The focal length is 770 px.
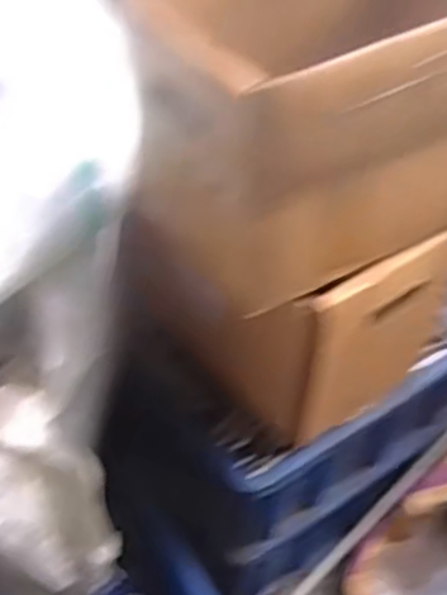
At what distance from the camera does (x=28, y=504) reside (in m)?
0.643

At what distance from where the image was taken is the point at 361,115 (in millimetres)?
524

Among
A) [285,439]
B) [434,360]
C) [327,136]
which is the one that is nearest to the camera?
[327,136]

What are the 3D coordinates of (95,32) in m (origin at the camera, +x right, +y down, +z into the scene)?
(-0.139, -0.285, 0.825)

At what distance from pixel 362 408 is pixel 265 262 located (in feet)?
0.908

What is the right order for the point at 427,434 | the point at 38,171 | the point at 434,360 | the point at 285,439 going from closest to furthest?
1. the point at 38,171
2. the point at 285,439
3. the point at 434,360
4. the point at 427,434

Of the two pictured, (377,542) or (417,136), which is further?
(377,542)

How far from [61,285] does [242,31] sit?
0.259 metres

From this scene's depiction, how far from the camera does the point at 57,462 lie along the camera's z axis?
640 mm

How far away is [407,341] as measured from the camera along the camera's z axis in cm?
78.4

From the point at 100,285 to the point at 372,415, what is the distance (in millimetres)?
311

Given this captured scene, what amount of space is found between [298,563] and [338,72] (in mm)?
639

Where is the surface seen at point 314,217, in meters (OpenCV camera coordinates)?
(0.064, -0.057, 0.567)

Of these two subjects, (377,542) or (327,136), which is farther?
(377,542)

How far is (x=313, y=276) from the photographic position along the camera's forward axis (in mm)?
625

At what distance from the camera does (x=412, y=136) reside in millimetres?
564

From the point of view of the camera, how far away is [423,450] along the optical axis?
38.09 inches

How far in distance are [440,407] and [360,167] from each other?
0.498m

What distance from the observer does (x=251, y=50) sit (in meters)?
0.629

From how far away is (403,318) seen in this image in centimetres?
74.0

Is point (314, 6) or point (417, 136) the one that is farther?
point (314, 6)

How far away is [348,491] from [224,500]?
0.153 metres

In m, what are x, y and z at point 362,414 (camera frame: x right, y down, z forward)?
(0.138, 0.119, 0.798)
